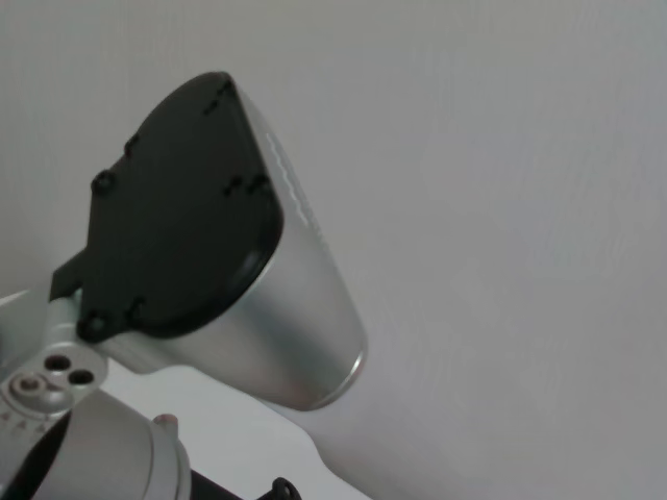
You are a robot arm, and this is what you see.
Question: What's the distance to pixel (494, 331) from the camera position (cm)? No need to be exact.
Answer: 43 cm.

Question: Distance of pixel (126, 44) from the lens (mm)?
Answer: 555 mm.

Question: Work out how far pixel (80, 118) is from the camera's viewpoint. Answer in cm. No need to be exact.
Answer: 62 cm.

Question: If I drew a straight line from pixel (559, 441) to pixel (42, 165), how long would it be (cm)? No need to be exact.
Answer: 58 cm.

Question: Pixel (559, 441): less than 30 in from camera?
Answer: Yep.

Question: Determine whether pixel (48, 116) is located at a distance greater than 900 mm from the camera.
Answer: Nope.

